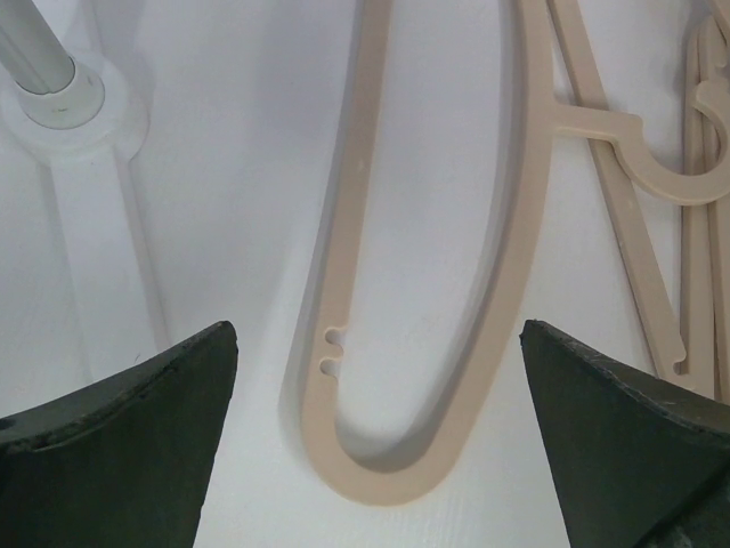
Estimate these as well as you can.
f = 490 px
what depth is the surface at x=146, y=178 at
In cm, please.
26.3 centimetres.

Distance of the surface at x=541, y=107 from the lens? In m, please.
0.279 metres.

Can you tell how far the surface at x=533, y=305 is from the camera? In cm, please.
26.2 centimetres.

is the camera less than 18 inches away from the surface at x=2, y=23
Yes.

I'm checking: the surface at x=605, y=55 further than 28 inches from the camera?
No.

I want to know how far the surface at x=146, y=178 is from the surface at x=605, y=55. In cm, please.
28.8 centimetres.

